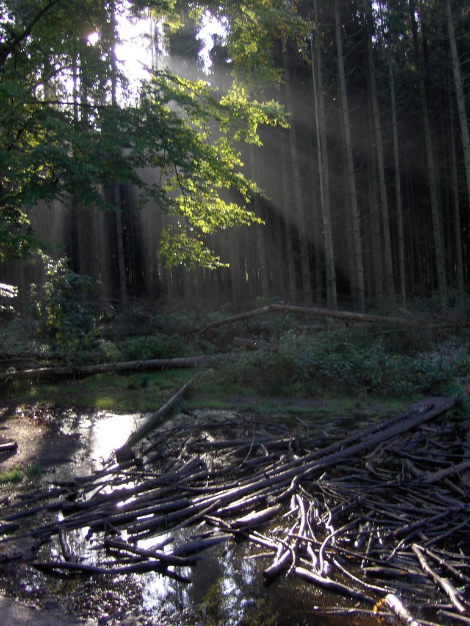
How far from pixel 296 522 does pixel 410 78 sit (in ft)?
93.0

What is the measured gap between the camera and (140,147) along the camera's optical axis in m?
11.2

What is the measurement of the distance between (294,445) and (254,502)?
198cm

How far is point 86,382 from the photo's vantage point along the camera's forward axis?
1442 cm

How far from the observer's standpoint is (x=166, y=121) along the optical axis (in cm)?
1219

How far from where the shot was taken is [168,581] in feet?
15.8

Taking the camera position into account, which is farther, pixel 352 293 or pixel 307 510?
pixel 352 293

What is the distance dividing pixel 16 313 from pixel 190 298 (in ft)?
37.5

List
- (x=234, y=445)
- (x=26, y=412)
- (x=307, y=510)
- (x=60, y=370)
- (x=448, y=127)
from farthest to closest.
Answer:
(x=448, y=127) → (x=60, y=370) → (x=26, y=412) → (x=234, y=445) → (x=307, y=510)

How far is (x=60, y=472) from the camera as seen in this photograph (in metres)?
7.84

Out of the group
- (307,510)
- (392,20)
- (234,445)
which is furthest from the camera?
(392,20)

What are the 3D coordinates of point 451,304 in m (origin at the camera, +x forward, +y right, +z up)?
(31.59, 12.35, 0.47)

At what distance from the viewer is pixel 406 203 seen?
124ft

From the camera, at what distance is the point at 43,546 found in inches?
214

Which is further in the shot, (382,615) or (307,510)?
(307,510)

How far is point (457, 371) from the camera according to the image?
13.6m

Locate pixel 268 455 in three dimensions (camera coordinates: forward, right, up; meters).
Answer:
(7.77, 0.47, -1.99)

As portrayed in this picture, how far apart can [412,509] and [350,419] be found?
191 inches

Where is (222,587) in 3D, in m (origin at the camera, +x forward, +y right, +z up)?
(4.73, -0.11, -2.34)

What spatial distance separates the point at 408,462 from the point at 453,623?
339 cm

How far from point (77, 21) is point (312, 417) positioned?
10.5m

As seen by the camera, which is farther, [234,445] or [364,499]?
[234,445]

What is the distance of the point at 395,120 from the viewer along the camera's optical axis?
26.7 meters
